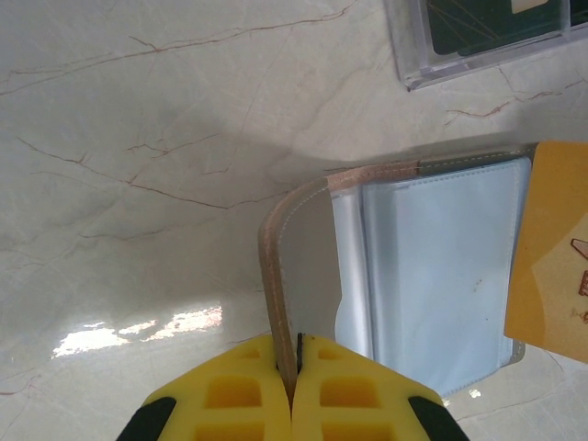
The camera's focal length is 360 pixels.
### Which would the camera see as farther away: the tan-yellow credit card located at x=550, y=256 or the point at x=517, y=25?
the tan-yellow credit card located at x=550, y=256

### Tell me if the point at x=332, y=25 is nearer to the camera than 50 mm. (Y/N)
N

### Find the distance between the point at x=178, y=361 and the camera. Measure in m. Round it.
about 0.13 m

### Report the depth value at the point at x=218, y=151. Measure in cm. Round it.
about 11 cm

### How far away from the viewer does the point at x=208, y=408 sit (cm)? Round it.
about 6 cm

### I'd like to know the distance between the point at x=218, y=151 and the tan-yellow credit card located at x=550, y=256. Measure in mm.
about 132 mm

